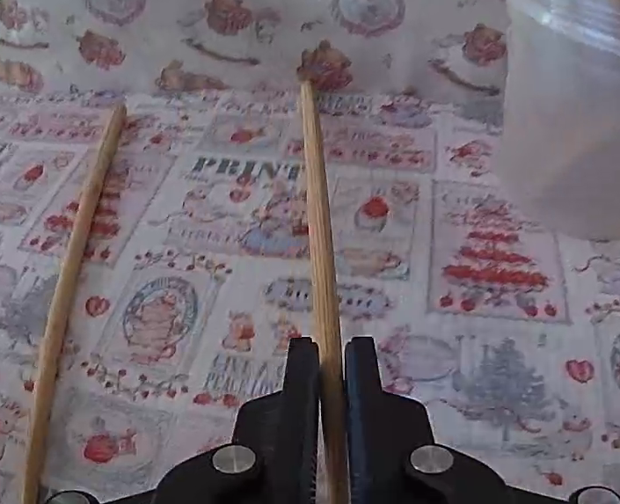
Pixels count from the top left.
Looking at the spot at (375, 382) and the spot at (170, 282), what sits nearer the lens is the spot at (375, 382).
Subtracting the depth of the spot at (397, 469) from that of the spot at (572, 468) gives 61 millimetres.
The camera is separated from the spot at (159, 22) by 261 millimetres.
